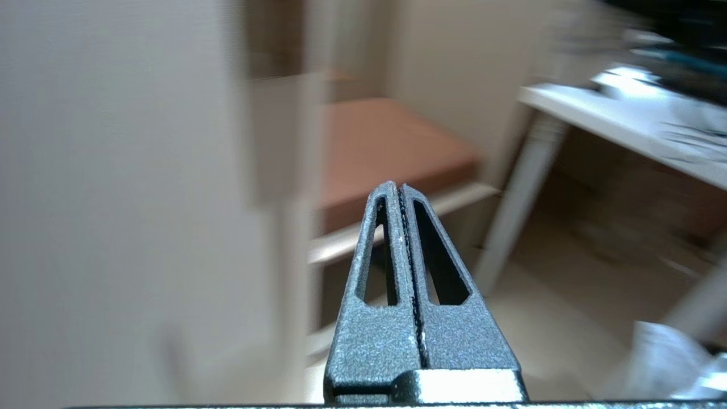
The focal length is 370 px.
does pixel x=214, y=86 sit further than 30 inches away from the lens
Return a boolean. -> False
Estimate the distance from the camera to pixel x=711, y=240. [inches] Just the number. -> 63.2
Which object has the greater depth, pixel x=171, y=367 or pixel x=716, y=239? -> pixel x=716, y=239
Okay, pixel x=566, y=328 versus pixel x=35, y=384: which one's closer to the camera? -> pixel x=35, y=384
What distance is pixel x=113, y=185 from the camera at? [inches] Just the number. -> 13.3
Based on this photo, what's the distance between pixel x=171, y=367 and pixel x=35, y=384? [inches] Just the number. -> 5.8
